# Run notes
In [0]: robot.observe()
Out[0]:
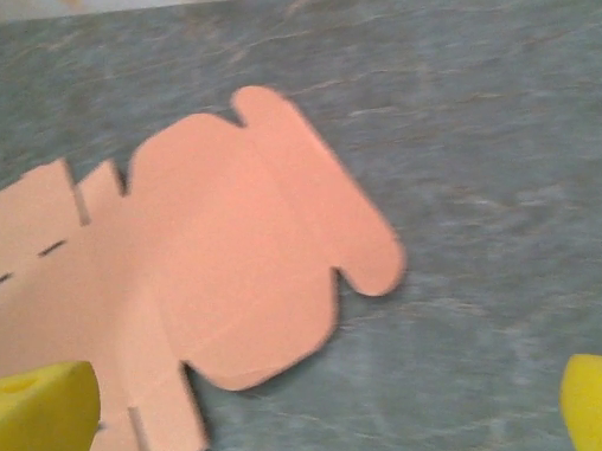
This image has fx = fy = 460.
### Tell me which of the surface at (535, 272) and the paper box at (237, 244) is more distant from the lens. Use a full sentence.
Between the surface at (535, 272) and the paper box at (237, 244), the one lying at greater depth is the paper box at (237, 244).

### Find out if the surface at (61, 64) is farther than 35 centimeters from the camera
yes

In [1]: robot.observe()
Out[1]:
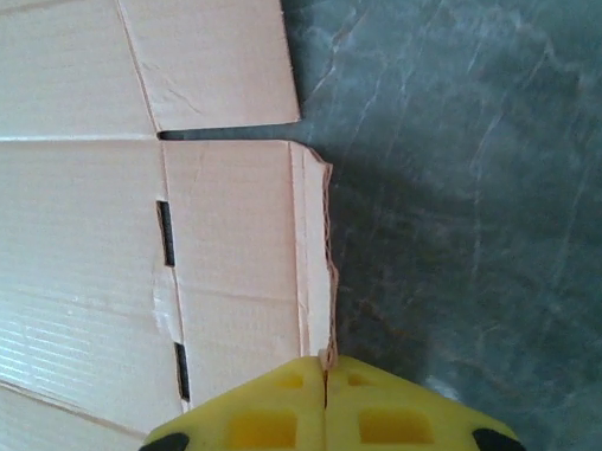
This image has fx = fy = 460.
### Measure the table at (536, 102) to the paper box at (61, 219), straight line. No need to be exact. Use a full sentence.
The real-world distance between the table at (536, 102) and the paper box at (61, 219) is approximately 15 centimeters.

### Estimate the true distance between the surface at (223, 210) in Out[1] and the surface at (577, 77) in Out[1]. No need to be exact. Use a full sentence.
Taking depth into account, the surface at (223, 210) in Out[1] and the surface at (577, 77) in Out[1] are 9 centimeters apart.

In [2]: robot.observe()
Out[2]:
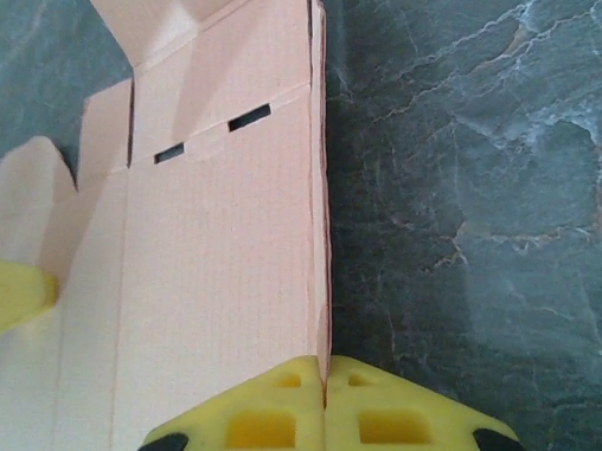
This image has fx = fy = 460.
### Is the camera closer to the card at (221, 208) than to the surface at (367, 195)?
no

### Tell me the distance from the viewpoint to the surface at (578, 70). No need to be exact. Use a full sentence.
The depth of the surface at (578, 70) is 10 centimeters.

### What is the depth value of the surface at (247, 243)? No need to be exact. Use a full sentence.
The camera depth at the surface at (247, 243) is 15 centimeters.

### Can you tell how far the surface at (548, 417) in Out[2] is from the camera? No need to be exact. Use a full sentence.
The photo places the surface at (548, 417) in Out[2] at a depth of 9 centimeters.

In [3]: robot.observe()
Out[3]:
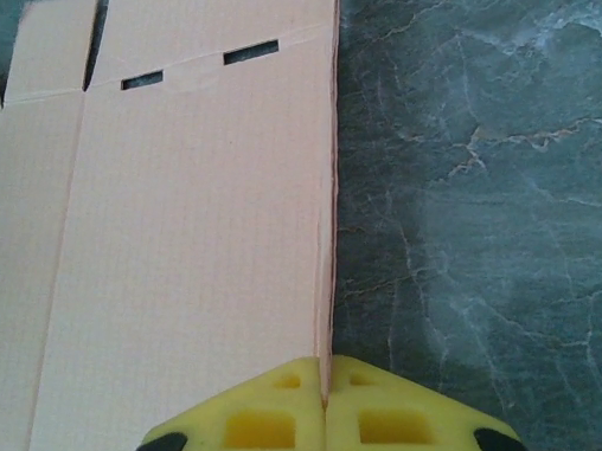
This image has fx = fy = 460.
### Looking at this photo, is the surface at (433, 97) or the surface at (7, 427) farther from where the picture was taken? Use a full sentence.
Of the surface at (433, 97) and the surface at (7, 427), the one sitting further away is the surface at (7, 427).

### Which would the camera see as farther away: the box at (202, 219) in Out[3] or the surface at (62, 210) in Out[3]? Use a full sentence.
Ranking the box at (202, 219) in Out[3] and the surface at (62, 210) in Out[3] by depth, the farther comes out as the surface at (62, 210) in Out[3].

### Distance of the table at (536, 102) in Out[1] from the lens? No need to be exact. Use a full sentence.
Looking through the camera, the table at (536, 102) in Out[1] is about 9 centimeters away.

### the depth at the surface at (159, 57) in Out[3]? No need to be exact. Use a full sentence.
In camera coordinates, the surface at (159, 57) in Out[3] has a depth of 16 centimeters.

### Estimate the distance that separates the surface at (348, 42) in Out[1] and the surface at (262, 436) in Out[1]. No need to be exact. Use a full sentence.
distance from the surface at (348, 42) in Out[1] to the surface at (262, 436) in Out[1] is roughly 8 centimeters

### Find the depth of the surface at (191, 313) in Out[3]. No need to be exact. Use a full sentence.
The surface at (191, 313) in Out[3] sits 13 centimeters from the camera.

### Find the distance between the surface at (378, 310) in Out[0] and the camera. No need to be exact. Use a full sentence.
The distance from the camera to the surface at (378, 310) in Out[0] is 25 centimeters.

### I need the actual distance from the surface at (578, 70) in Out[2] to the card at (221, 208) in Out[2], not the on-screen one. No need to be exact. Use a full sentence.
The distance from the surface at (578, 70) in Out[2] to the card at (221, 208) in Out[2] is 11 centimeters.

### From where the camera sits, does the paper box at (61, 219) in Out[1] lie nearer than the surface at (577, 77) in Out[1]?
no

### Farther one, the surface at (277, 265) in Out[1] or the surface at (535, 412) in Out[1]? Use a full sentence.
As for the surface at (277, 265) in Out[1] and the surface at (535, 412) in Out[1], the farther away is the surface at (277, 265) in Out[1].

